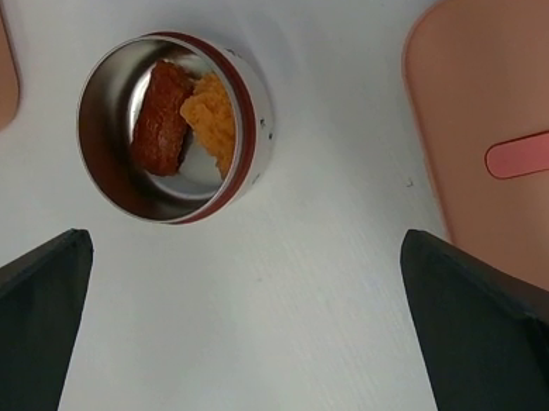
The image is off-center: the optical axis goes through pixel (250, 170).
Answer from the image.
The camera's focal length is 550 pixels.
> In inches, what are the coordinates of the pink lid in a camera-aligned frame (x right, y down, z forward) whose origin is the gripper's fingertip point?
(6.0, -1.5, 5.5)
